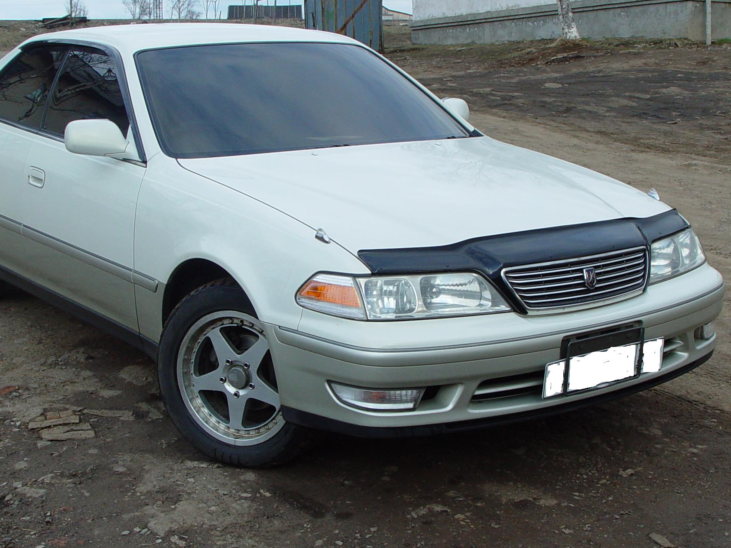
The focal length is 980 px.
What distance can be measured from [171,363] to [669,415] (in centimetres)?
200

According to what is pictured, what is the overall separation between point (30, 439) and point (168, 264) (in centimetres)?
88

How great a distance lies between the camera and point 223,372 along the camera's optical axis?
3.42m

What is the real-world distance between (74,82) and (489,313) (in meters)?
2.49

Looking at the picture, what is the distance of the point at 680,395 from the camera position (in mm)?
4188

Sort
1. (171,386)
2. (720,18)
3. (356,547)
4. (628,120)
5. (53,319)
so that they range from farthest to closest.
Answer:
1. (720,18)
2. (628,120)
3. (53,319)
4. (171,386)
5. (356,547)

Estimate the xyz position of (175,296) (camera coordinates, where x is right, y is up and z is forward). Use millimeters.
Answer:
(-703, -82, 3645)

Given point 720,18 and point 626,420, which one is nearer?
point 626,420

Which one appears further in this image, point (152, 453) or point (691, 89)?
point (691, 89)

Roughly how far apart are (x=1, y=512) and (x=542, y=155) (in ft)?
8.34

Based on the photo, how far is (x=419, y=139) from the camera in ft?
14.1

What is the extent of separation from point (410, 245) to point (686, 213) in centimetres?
534

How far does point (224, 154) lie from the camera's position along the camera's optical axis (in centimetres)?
379

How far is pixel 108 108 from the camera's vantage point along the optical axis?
4190 millimetres

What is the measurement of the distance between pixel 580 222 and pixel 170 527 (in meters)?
1.66

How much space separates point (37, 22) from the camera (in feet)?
157

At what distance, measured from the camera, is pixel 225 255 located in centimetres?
326

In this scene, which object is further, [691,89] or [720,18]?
[720,18]

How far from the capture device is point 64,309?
14.5 ft

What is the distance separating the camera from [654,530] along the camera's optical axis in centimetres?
303

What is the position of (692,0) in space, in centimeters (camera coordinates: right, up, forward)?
(720, 602, 2135)

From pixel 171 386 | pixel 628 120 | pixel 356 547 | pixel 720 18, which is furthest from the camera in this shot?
pixel 720 18

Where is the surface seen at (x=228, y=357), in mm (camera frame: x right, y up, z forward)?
(-471, -287, 3390)
